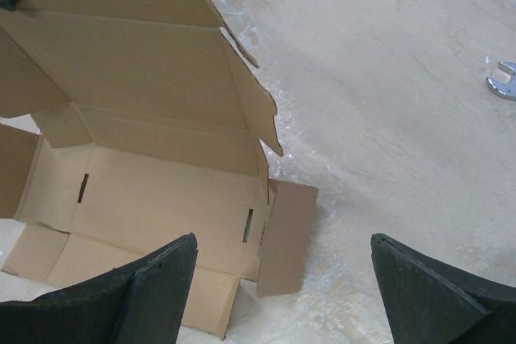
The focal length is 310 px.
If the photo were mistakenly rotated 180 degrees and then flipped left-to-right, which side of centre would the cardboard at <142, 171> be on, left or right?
left

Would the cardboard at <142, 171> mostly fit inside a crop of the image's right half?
no

